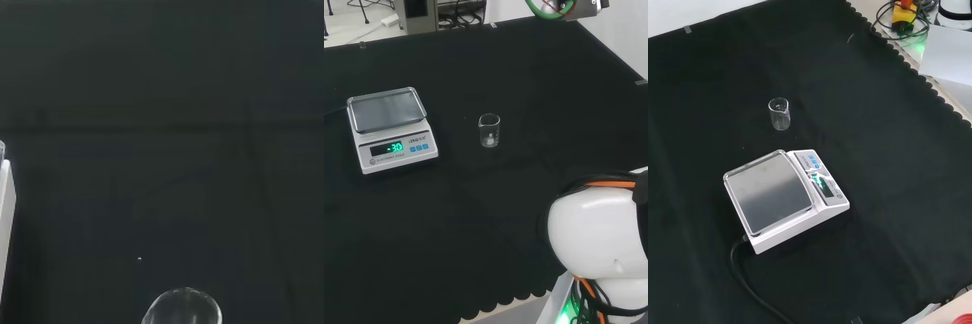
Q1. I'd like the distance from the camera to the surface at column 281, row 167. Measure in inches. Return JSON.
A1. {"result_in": 29.8}

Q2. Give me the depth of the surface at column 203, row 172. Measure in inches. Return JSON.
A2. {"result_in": 29.4}

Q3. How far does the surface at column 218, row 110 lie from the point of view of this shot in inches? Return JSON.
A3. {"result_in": 32.6}

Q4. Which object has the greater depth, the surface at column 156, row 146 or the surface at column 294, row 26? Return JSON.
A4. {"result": "surface at column 294, row 26"}

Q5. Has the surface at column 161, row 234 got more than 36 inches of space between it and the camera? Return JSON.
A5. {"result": false}

